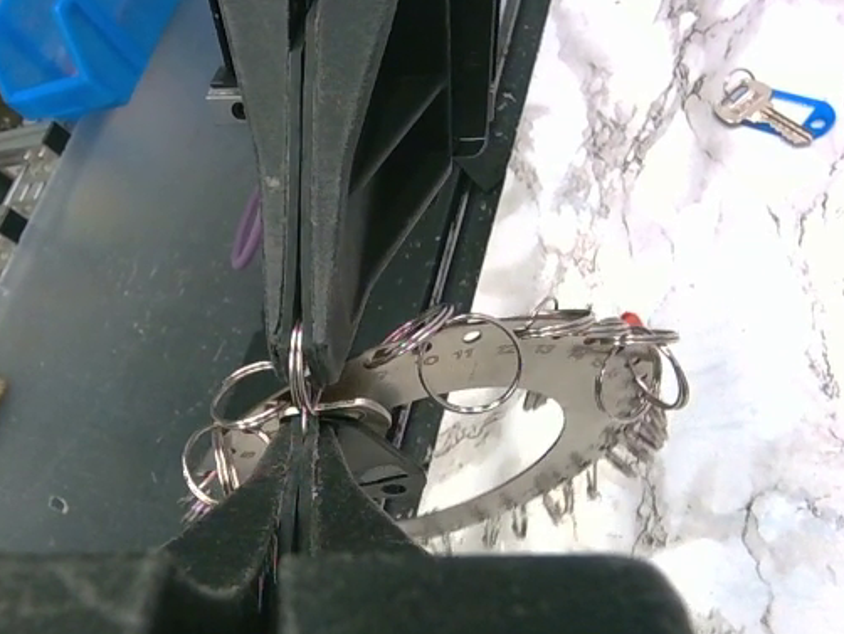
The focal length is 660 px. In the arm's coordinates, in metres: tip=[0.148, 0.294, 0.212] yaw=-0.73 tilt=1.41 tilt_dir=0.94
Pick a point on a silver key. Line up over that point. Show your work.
Silver key: at (747, 105)
Where the gripper would land: (535, 581)
Gap right in the image ≈ 0.148 m
Gap up in the image ≈ 0.225 m
Image right, in the arm's axes = (cos(yaw), sin(yaw)) = (cos(-0.73), sin(-0.73)) = (0.745, -0.667)
Image up, in the arm's axes = (-sin(yaw), cos(yaw)) = (0.667, 0.745)
Move = gap right * image right + gap up * image up = 0.148 * (0.745, -0.667) + 0.225 * (0.667, 0.745) = (0.260, 0.069) m
Goal = tip + move = (0.148, 0.294) + (0.260, 0.069) = (0.408, 0.363) m
Distance to move = sqrt(0.260^2 + 0.069^2) = 0.269 m
Already lined up (within 0.02 m)? 0.269 >= 0.02, so no
